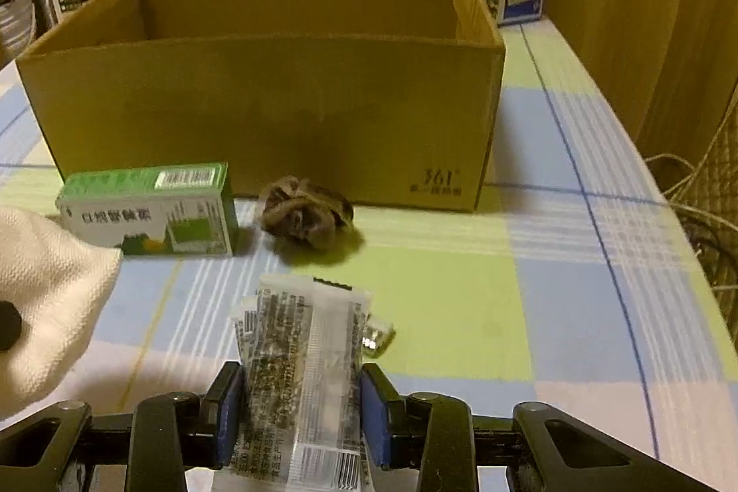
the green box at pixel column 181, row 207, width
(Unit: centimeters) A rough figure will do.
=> That'd be about 6 centimeters.
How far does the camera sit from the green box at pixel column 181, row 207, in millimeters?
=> Approximately 301 millimeters.
